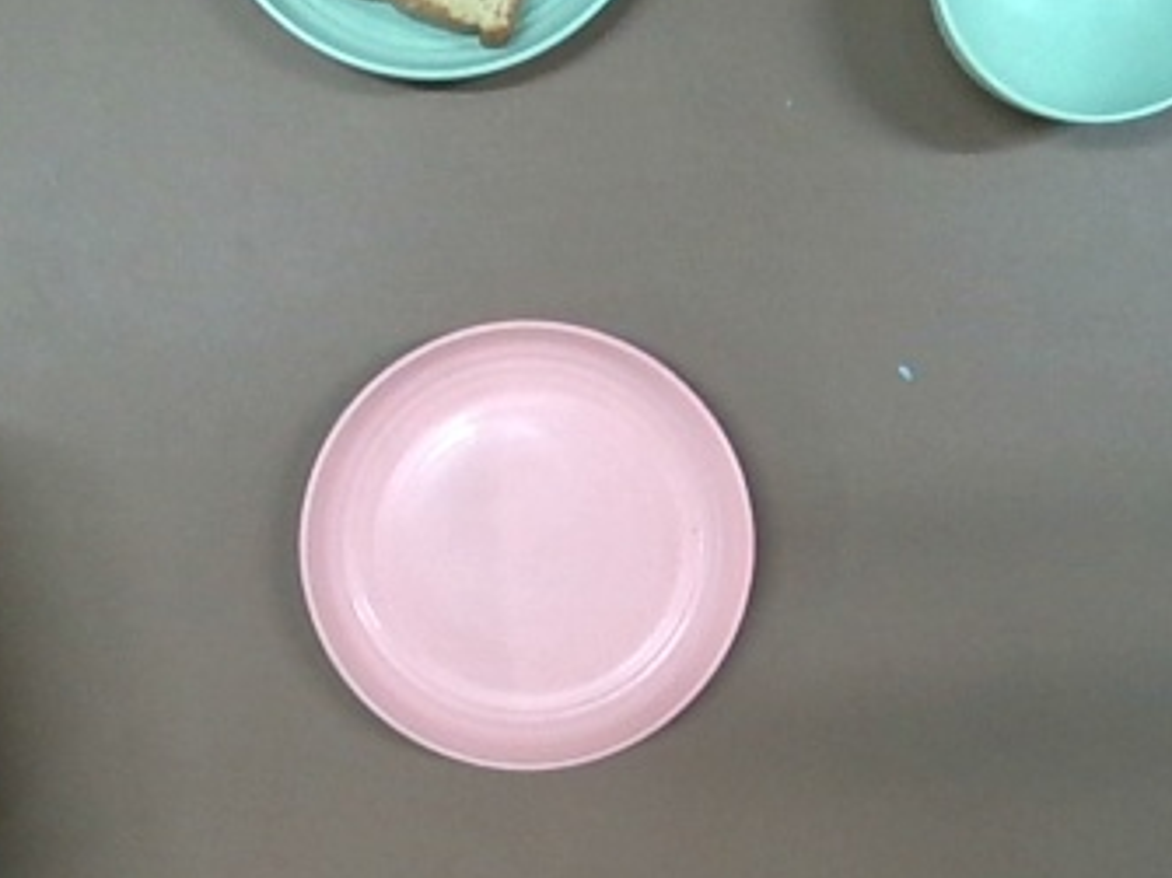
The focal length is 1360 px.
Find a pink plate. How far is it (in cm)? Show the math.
Position in the image: (526, 508)
Edges: (302, 545), (753, 545)
Size in the image = 753 − 302 = 451 px
Physical size ≈ 20.1 cm
Distance from the camera = focal length × physical size / size in the image = 1360 × 20.1 / 451 = 60.6 cm
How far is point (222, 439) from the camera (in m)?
0.618
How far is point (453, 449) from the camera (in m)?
0.611
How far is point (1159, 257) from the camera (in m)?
0.583
